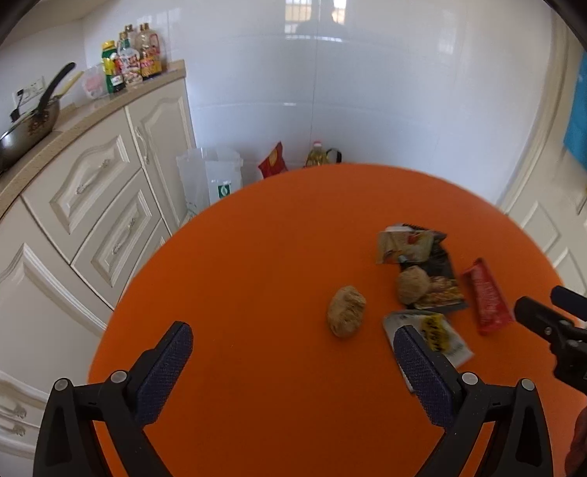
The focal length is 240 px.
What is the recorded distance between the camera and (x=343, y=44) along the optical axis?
0.77 m

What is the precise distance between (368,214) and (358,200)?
34 millimetres

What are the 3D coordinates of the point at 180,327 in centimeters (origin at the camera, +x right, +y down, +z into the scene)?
(-5.1, 4.0, 9.4)

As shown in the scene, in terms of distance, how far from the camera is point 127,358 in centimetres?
19.3

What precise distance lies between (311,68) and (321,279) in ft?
3.29

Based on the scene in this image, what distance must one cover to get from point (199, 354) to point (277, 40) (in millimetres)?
1124

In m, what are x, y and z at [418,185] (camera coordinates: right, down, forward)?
(0.229, -0.098, 0.393)

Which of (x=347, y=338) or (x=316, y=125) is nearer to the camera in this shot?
(x=347, y=338)

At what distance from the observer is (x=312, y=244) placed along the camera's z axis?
0.30 metres

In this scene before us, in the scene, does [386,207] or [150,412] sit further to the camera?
[386,207]

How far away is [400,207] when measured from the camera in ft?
1.15

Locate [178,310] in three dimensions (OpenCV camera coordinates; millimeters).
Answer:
(-126, 79, 237)

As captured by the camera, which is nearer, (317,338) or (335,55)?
(317,338)

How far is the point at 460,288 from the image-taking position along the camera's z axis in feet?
0.83

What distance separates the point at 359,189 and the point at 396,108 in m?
0.88

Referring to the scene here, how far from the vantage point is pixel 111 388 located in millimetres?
50

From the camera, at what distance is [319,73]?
0.89 m

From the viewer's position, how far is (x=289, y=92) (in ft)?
3.19

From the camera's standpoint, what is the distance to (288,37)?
0.77 metres

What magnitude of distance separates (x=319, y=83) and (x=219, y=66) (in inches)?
18.54

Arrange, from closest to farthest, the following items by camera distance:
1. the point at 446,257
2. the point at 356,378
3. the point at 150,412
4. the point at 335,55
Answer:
the point at 150,412, the point at 356,378, the point at 446,257, the point at 335,55

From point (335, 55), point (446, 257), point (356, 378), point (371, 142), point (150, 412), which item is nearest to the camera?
point (150, 412)

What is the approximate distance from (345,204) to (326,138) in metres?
0.91
